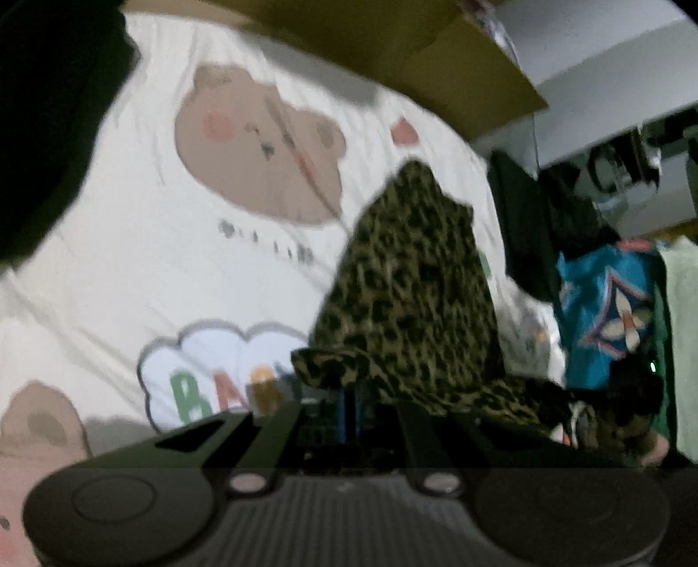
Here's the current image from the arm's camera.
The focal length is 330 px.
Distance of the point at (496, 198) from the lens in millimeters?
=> 559 mm.
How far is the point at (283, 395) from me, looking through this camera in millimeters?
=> 252 mm.
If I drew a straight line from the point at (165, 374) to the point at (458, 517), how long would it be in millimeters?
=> 224 mm.
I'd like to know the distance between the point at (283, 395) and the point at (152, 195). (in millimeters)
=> 202 mm.
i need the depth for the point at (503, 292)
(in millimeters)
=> 496 mm.
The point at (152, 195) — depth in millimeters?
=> 234 mm.
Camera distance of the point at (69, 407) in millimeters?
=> 155 mm.
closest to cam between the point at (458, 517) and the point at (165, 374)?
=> The point at (458, 517).
